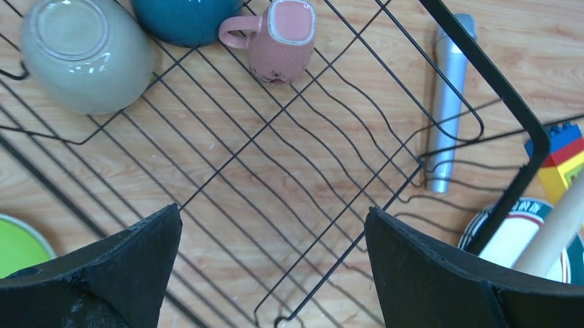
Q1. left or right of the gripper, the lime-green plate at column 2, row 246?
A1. left

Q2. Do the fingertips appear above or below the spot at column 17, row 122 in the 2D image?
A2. below

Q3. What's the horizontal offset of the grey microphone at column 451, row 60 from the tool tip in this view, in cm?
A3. 22.6 to the right

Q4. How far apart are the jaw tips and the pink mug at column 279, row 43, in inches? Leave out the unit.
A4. 7.4

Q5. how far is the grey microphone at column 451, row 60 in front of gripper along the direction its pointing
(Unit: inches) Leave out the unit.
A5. 11.5

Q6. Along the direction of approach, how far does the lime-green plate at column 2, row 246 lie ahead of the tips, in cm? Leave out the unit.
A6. 6.0

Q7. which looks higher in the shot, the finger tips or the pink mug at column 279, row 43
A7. the pink mug at column 279, row 43

